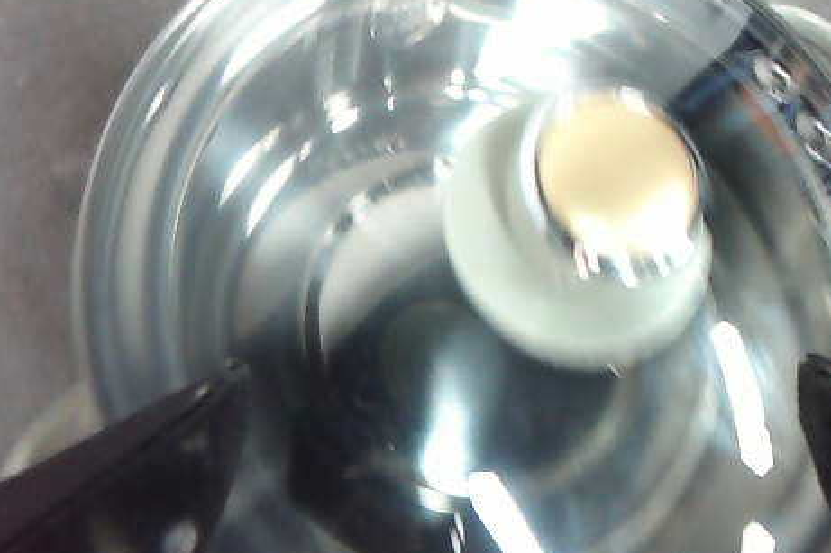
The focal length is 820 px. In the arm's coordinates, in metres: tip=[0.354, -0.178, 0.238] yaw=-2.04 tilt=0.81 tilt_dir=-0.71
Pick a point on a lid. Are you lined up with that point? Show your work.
Lid: at (494, 256)
Spot straight below the gripper: (394, 509)
Error right in the image ≈ 0.004 m
Error up in the image ≈ 0.040 m
Image right, in the arm's axes = (cos(yaw), sin(yaw)) = (cos(-2.04), sin(-2.04)) = (-0.452, -0.892)
Image up, in the arm's axes = (-sin(yaw), cos(yaw)) = (0.892, -0.452)
Move = error right × image right + error up × image up = 0.004 × (-0.452, -0.892) + 0.040 × (0.892, -0.452) = (0.034, -0.022) m
Goal = tip + move = (0.354, -0.178) + (0.034, -0.022) = (0.388, -0.200) m
Distance to move = √(0.034² + (-0.022)²) = 0.040 m
Lined up (within 0.02 m)? 0.040 ≥ 0.02, so no
